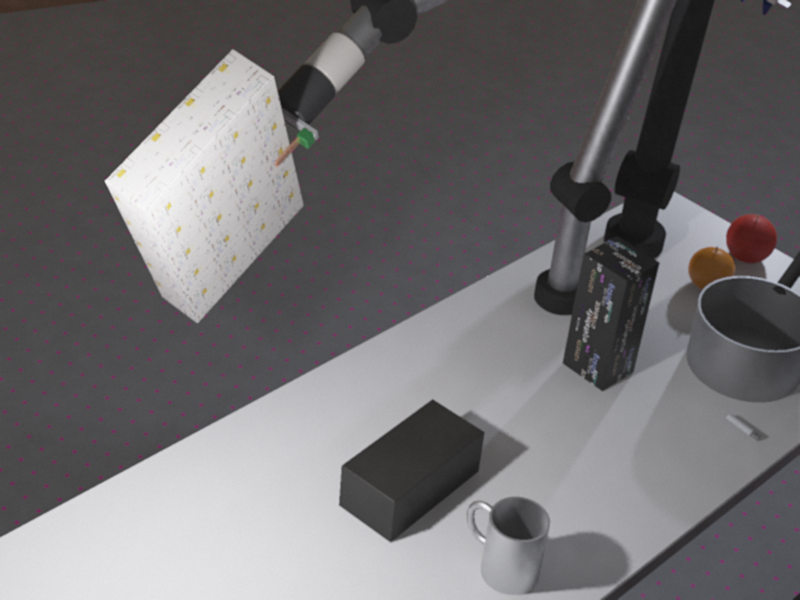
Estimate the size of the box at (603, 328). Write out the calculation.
Actual span ~ 20.9 cm
Endpoints: (591, 383), (625, 241)
Apparent span = sqrt((625 - 591)**2 + (383 - 241)**2) = 146 px
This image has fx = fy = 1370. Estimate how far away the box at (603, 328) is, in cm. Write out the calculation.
Depth = focal length * actual span / apparent span = 1370 * 20.9 / 146 = 196.1 cm
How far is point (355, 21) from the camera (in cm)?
169.4
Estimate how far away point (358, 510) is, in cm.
168.6
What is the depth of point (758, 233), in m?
2.142
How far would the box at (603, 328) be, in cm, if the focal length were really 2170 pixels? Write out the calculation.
Depth = focal length * actual span / apparent span = 2170 * 20.9 / 146 = 310.6 cm
